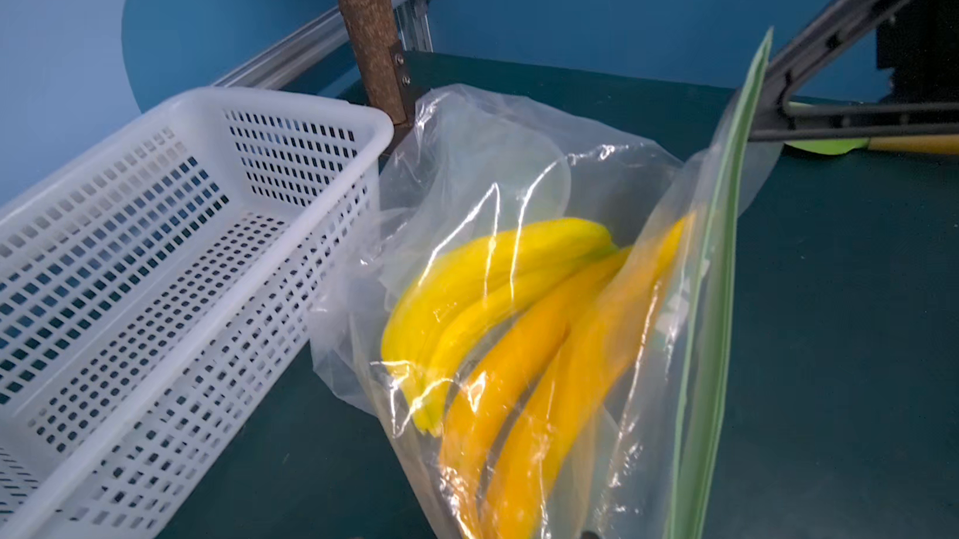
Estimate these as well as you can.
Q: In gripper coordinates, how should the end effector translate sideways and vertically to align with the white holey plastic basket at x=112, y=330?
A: Left 12.4 inches, down 3.4 inches.
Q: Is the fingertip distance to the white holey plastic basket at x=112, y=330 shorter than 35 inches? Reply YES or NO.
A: YES.
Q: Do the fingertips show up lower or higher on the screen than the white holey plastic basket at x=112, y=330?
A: Lower.
